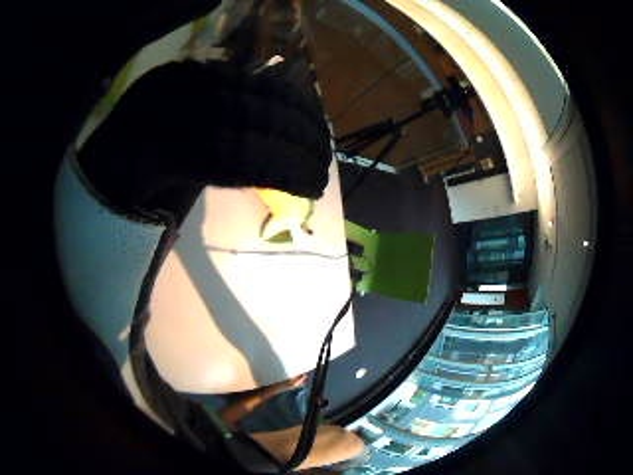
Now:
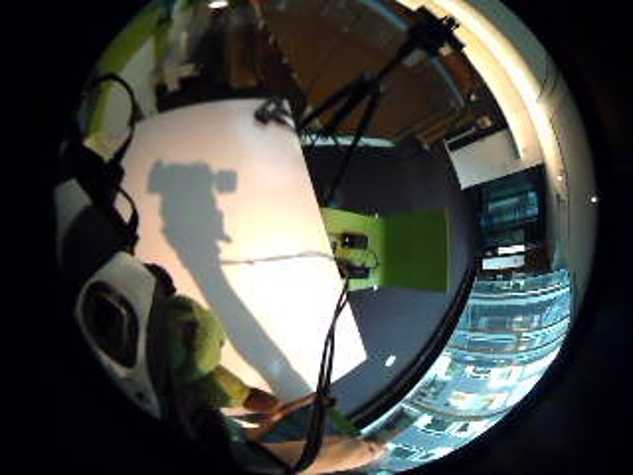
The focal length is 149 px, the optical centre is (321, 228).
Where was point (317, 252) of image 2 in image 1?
[336, 245]
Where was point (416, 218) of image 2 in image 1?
[407, 239]
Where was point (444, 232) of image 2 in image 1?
[429, 254]
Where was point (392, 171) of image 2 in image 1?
[392, 195]
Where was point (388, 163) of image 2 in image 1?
[390, 187]
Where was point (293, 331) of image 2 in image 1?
[307, 305]
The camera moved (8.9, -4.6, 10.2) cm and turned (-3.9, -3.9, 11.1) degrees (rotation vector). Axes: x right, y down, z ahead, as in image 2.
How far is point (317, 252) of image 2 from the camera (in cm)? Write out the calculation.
Match in image 1: (336, 245)
Lens distortion: small
Without the rotation = (336, 245) rotated by (3.9, 3.9, -11.1) degrees = (348, 231)
Parallax in x = 348 − 317 = 31 px
Pixels from centre = 348 − 321 = 27 px
Depth = (focal length × move right − pixels from centre × move ahead) ÷ parallax = (149 × 8.9 − 27 × 10.2) ÷ 31 = (1326.1 − 275.4) ÷ 31 = 1050.7 ÷ 31 = 33.9 cm
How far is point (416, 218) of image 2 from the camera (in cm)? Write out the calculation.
Match in image 1: (407, 239)
Lens distortion: too large to triangulate
Depth ≈ 68.9 cm
